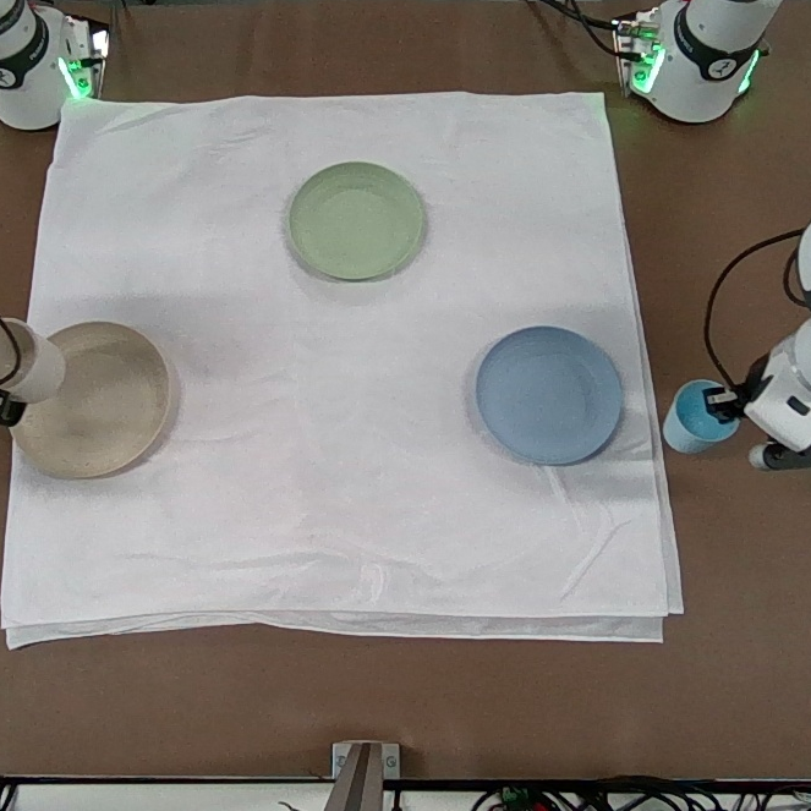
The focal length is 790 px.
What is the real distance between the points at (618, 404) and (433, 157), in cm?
48.0
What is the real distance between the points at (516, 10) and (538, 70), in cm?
13.2
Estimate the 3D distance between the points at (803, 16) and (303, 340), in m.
1.03
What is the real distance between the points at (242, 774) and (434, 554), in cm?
35.7
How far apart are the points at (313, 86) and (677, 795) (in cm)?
112.5
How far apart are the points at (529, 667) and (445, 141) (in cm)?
79.2
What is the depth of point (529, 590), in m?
1.02
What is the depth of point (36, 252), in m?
1.21
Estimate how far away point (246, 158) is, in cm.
124.6
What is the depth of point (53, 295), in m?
1.18
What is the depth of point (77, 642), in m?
1.01
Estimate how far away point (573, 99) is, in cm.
128.3
